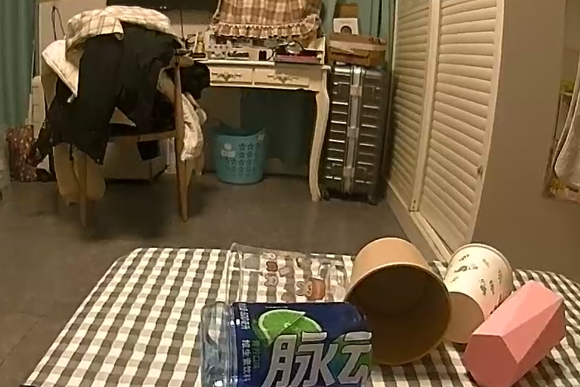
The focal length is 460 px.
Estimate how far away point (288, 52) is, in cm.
210.1
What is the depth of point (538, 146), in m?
1.050
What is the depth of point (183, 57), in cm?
174.2
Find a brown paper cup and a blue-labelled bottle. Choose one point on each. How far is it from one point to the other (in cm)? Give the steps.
Brown paper cup: pixel (397, 291), depth ~ 37.5 cm
Blue-labelled bottle: pixel (257, 351), depth ~ 27.6 cm
Difference across the image ~ 12.8 cm
Depth difference = 37.5 - 27.6 = 9.9 cm
Distance = sqrt(difference across the image**2 + depth difference**2) = sqrt(12.8**2 + 9.9**2) = 16.2 cm
